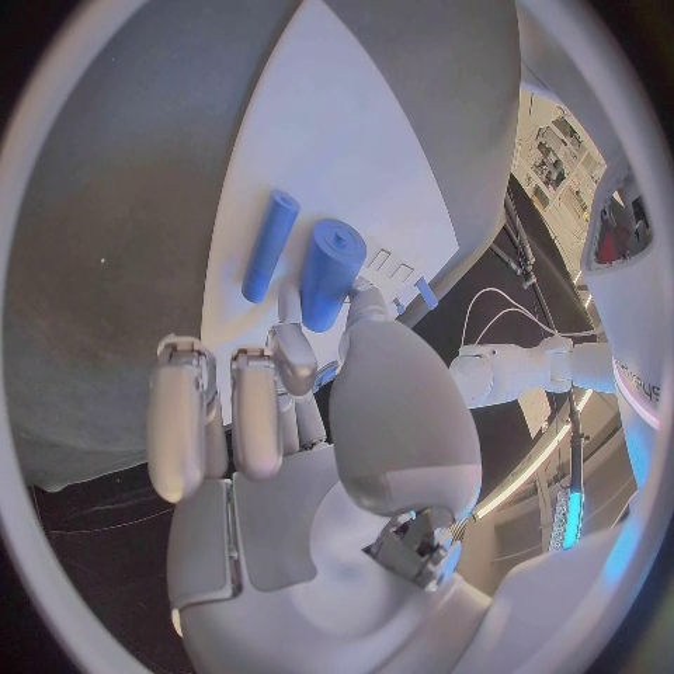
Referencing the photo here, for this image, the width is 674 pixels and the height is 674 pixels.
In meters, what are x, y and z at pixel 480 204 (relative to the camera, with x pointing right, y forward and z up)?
(0.235, 0.211, 0.165)

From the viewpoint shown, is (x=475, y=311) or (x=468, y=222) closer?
(x=468, y=222)

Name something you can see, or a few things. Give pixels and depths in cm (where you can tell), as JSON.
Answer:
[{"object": "thick blue cylinder", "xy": [333, 271]}, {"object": "slimmer blue rod", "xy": [270, 246], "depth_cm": 8.2}]

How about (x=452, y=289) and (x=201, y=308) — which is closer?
(x=201, y=308)

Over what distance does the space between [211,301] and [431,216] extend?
0.204m

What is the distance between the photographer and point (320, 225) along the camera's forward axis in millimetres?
98

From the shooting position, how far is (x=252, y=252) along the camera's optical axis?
0.288ft

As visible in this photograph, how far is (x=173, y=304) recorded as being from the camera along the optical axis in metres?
0.086

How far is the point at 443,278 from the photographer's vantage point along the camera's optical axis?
41.1 cm

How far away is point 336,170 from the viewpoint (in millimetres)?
83

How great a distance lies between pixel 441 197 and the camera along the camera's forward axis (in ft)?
0.479

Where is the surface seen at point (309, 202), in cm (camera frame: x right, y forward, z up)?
(-1.1, 9.0, 5.7)

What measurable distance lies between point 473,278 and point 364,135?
29.45 inches

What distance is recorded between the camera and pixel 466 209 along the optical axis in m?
0.196

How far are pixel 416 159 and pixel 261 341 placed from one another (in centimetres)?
16.7

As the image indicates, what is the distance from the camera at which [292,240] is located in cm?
10.3
